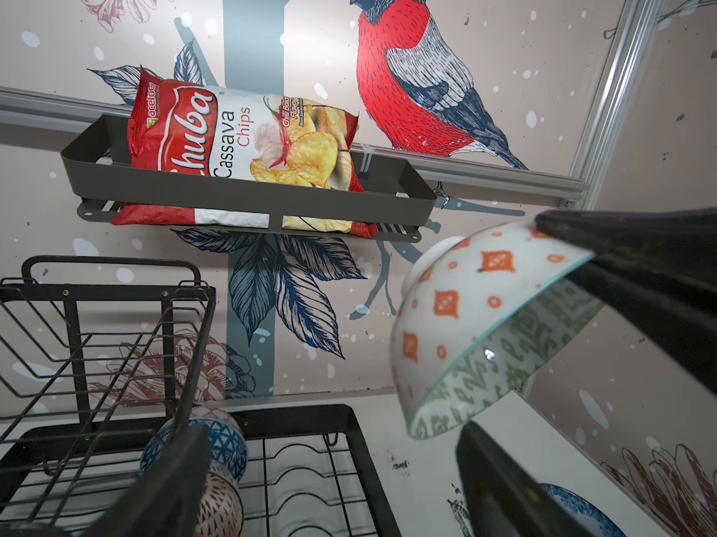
please estimate depth for the surface at (408, 94)
Roughly is fine.
501 mm.
What's the distance from my viewpoint to the surface at (384, 334)? Roughly is fine.
634 mm.
Okay, how far behind the surface at (154, 88) does the surface at (672, 122) sit? Roughly is fine.
198 mm.
What's the camera's distance to the surface at (370, 213)? Roughly is fine.
362 mm.
Depth of the surface at (362, 276) from the viewer? Roughly is fine.
580 mm.
